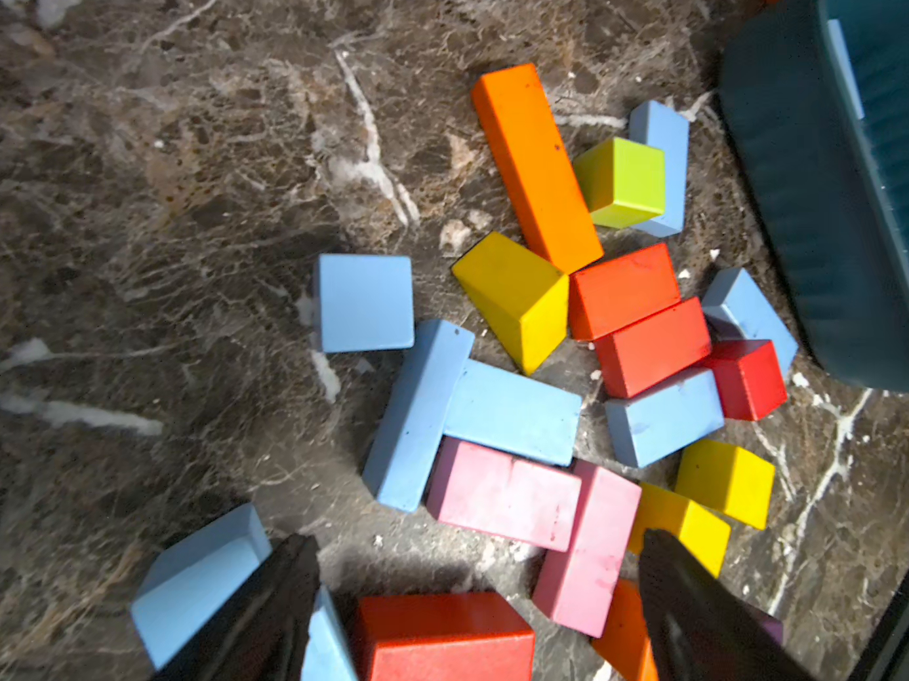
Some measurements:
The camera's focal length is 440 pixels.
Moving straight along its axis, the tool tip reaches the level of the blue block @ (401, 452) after 4.6 centimetres.
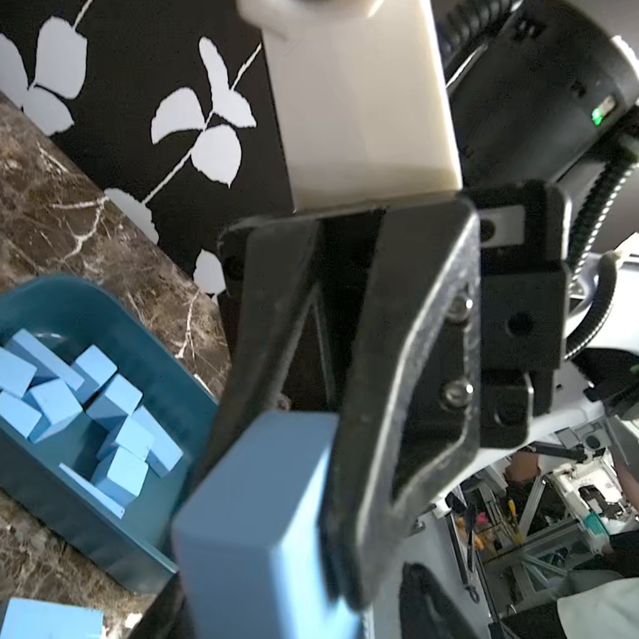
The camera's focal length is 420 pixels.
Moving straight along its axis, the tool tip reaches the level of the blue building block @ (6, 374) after 19.7 centimetres.
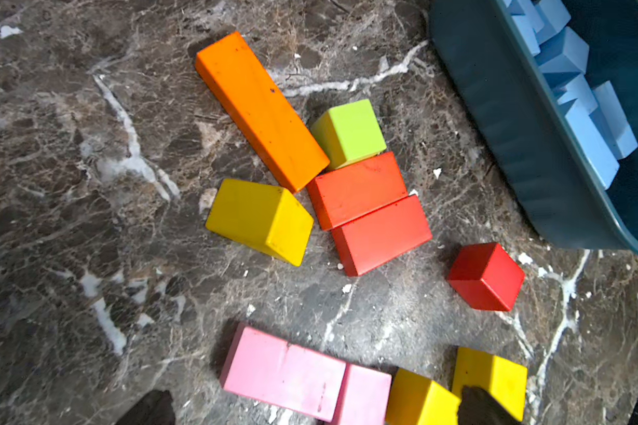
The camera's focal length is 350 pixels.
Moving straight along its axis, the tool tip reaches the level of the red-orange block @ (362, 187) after 12.9 centimetres.
